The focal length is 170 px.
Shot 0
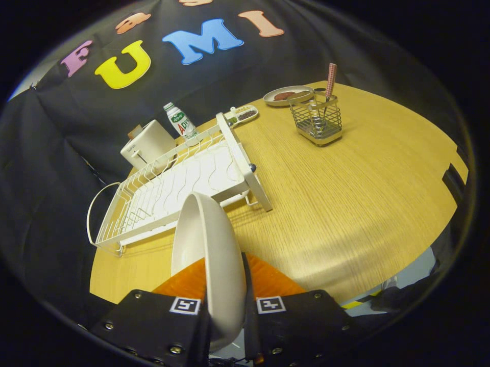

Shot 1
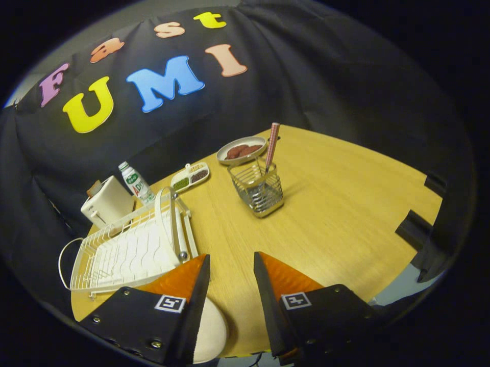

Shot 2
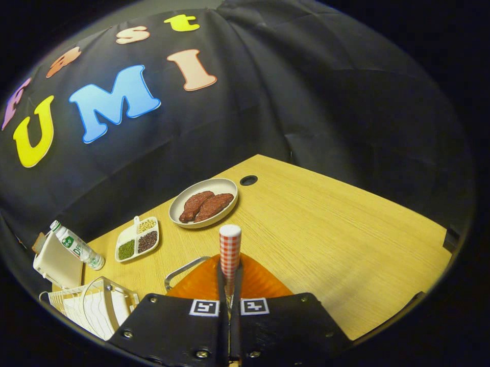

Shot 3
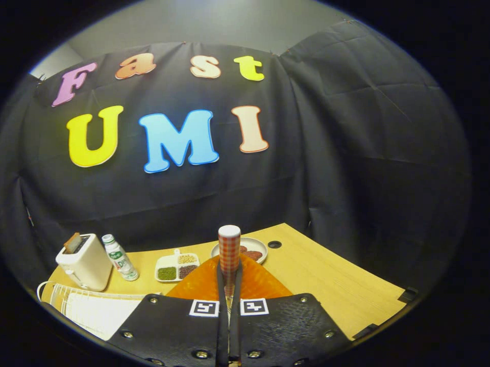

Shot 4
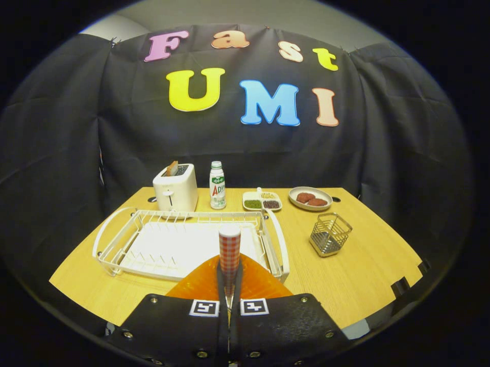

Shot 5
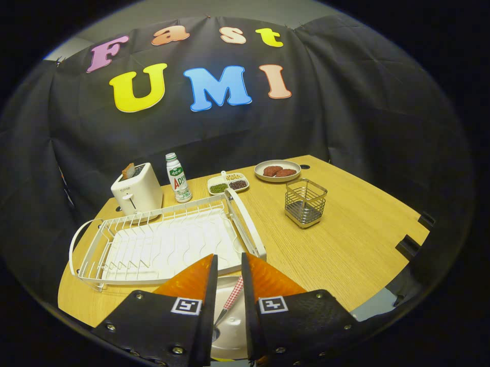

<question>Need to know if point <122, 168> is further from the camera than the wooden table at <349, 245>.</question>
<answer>Yes</answer>
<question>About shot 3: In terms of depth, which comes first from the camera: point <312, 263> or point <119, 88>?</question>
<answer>Point <312, 263></answer>
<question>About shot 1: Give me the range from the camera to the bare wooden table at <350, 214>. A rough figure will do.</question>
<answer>254 mm</answer>
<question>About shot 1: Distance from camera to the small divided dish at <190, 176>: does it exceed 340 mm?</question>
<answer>Yes</answer>
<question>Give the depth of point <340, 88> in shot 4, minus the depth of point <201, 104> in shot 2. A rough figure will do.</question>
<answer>195 mm</answer>
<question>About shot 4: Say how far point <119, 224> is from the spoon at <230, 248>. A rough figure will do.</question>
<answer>591 mm</answer>
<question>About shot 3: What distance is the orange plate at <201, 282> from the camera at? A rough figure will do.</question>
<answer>89 mm</answer>
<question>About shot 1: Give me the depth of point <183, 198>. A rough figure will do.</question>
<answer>506 mm</answer>
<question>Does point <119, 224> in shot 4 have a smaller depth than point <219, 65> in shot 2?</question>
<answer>Yes</answer>
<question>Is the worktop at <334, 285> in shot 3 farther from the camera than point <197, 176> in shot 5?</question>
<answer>No</answer>
